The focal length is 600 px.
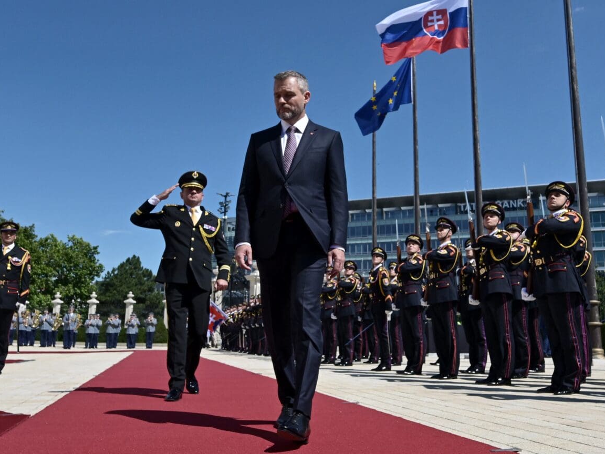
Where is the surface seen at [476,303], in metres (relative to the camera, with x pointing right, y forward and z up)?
(2.26, 7.85, -1.00)

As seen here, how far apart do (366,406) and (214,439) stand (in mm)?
1891

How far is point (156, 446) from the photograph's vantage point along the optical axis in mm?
2842

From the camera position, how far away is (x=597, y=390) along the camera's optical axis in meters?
6.71

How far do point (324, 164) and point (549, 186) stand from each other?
4109 mm

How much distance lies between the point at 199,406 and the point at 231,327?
26.6 m

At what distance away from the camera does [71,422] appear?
11.9 feet

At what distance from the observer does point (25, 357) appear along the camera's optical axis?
48.1ft

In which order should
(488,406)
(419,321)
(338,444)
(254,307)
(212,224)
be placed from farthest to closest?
(254,307) → (419,321) → (212,224) → (488,406) → (338,444)

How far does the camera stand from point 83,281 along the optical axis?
58.1 meters

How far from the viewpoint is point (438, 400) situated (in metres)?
5.34

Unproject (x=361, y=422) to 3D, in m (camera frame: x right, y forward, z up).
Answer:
(0.37, 3.77, -1.22)

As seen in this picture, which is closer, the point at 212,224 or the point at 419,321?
the point at 212,224

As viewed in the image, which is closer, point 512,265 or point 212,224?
point 212,224

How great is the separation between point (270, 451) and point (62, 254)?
59.3m

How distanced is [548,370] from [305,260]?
944cm

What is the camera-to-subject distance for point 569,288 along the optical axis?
6.21m

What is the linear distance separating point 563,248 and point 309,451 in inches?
179

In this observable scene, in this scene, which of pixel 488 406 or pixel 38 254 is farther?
pixel 38 254

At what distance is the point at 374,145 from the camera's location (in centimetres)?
2323

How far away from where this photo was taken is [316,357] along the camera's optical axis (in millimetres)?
3305

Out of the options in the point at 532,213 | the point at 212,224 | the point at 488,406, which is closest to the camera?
the point at 488,406

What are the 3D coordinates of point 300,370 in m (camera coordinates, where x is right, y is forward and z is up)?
(-0.01, 3.27, -0.78)
